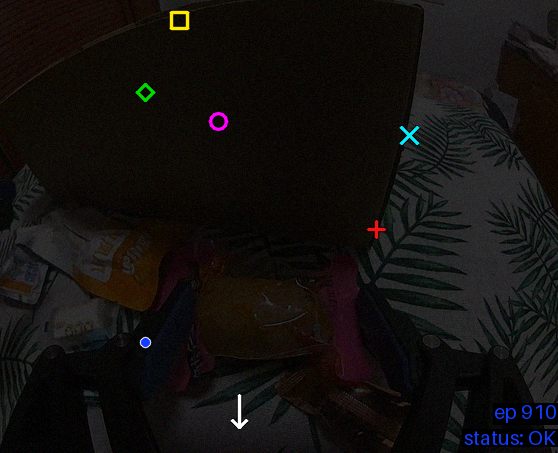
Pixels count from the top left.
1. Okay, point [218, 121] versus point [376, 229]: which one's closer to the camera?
point [218, 121]
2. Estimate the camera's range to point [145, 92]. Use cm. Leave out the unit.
8.9
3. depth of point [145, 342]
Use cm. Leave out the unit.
7.3
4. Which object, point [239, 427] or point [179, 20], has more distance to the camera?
point [239, 427]
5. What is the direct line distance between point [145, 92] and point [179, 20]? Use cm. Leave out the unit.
3.7
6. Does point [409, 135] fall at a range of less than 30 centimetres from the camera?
Yes
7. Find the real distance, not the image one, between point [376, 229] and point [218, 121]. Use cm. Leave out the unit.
9.2
